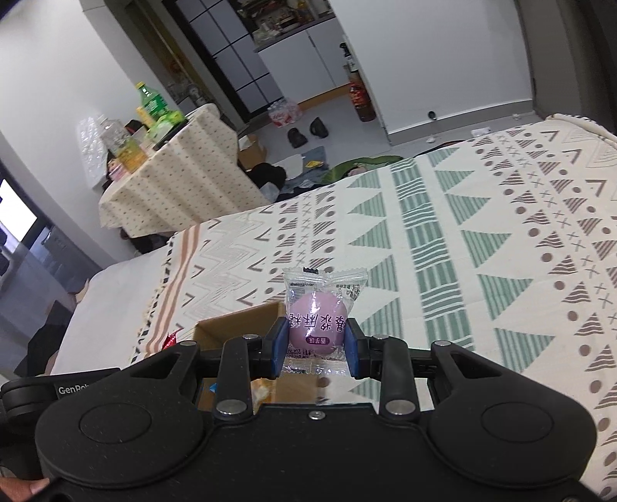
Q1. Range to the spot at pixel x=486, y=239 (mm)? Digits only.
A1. 364

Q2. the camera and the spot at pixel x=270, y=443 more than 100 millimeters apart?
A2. No.

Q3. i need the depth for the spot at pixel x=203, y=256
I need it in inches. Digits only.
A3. 27.5

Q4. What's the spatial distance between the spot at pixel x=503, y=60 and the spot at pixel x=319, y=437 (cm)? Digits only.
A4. 169.2

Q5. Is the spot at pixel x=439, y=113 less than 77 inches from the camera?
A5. Yes.

